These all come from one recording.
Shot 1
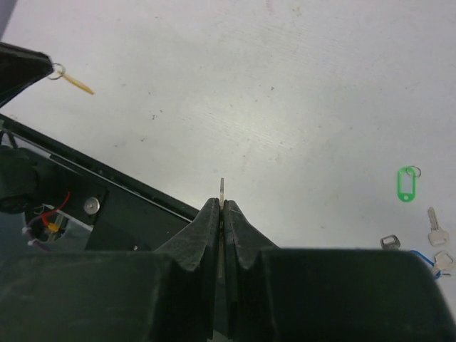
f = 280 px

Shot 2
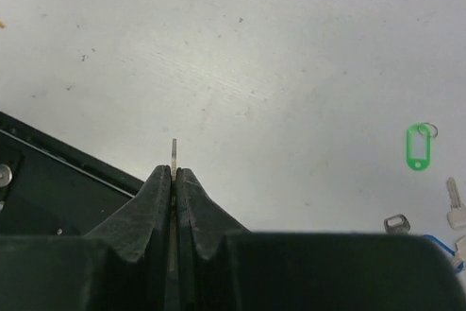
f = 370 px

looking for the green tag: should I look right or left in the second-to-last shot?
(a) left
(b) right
(b) right
